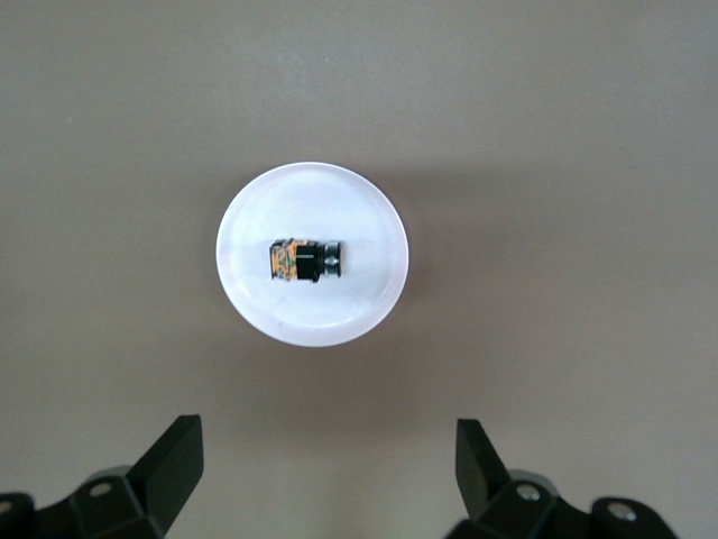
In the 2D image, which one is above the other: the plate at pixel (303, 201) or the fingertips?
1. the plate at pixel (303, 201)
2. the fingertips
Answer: 1
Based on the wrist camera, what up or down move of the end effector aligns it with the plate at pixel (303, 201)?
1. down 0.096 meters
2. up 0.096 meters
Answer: 2
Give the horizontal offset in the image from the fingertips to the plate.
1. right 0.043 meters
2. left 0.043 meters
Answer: 2
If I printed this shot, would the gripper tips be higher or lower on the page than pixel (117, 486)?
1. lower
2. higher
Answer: 2
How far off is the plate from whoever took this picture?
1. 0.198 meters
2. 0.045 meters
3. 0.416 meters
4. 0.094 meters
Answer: 3
